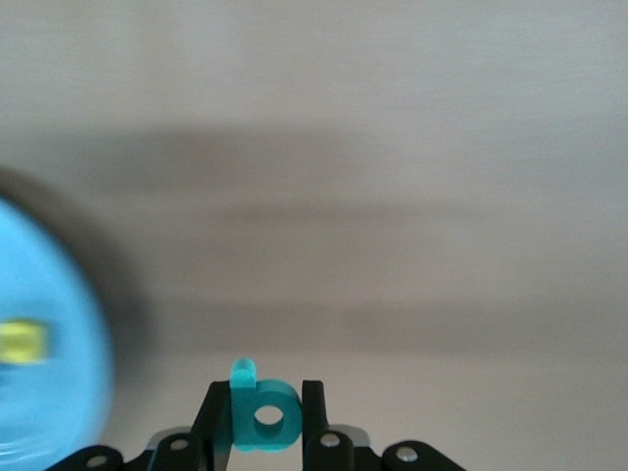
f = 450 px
1. Not the pixel distance, the real one: how far is the blue plate at (4,416) from the spot at pixel (288,5)?
[A] 27.1 centimeters
[B] 16.5 centimeters
[A]
2. How far into the scene is the spot at pixel (352,375), counting from the camera?
[A] 9.4 centimeters
[B] 24.2 centimeters
[C] 15.1 centimeters
[B]
3. what is distance of the blue plate at (4,416) to the camera
[A] 12.4 centimeters
[B] 25.0 centimeters
[B]
4. Distance between the spot at pixel (286,287) and the spot at pixel (352,375) please
[A] 6.1 centimeters
[B] 33.1 centimeters
[C] 10.7 centimeters
[D] 18.9 centimeters
[A]
